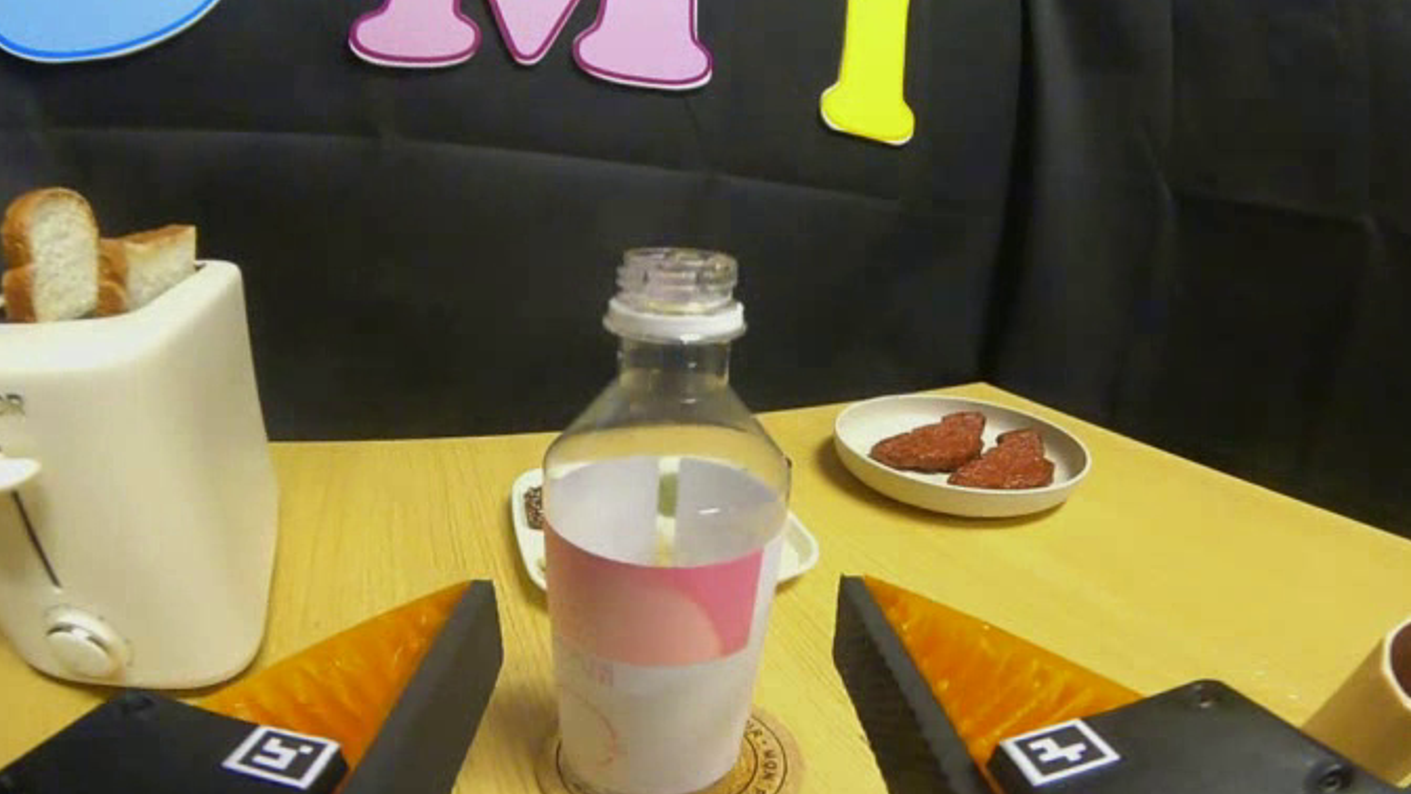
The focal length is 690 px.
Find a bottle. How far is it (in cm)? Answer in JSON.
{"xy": [668, 475], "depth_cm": 14.4}
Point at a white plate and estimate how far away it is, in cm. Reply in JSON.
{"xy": [901, 412], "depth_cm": 59.2}
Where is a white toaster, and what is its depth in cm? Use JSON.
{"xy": [145, 402], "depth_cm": 16.2}
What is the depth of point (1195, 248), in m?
0.828
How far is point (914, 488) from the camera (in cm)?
42.8
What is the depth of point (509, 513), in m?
0.395
